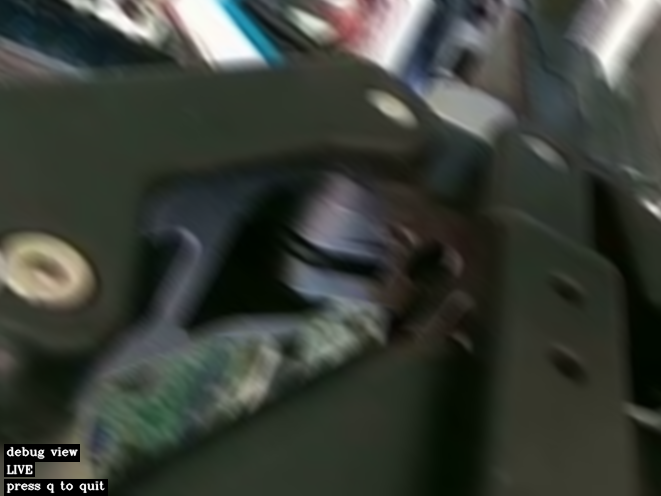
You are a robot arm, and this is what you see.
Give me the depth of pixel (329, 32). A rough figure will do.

30 cm

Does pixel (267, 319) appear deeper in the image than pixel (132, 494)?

yes

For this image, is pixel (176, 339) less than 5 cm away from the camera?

no

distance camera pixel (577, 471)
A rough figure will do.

7 cm

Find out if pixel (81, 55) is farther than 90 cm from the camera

no

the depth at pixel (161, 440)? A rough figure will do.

48 cm

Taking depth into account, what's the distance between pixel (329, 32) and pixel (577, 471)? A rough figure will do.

24 cm

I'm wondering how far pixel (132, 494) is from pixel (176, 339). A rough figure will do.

4 cm

